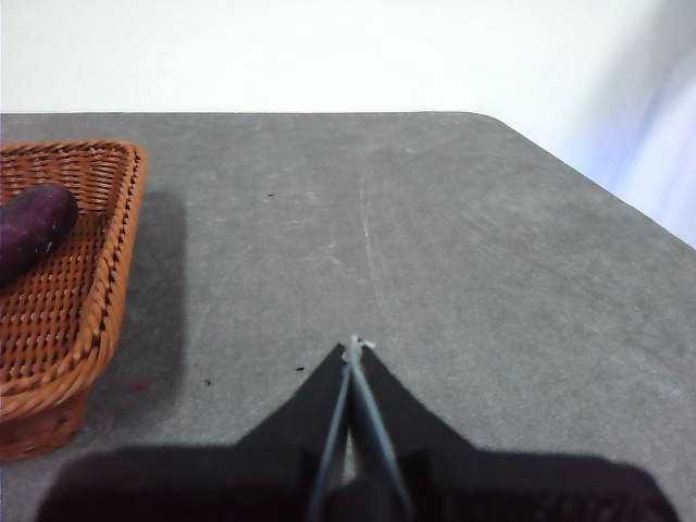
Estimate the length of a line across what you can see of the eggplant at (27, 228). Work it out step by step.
Physical size ≈ 4.5 cm
Opposite edges: (8, 201), (47, 255)
Size in the image = sqrt((47 - 8)^2 + (255 - 201)^2) = 67 px
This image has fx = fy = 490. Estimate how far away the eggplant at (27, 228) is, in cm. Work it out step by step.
Depth = focal length * physical size / size in the image = 490 * 4.5 / 67 = 32.9 cm
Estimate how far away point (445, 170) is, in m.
0.59
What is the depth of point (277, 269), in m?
0.39
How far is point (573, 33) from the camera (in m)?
0.75
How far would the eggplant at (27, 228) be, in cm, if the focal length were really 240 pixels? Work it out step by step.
Depth = focal length * physical size / size in the image = 240 * 4.5 / 67 = 16.1 cm
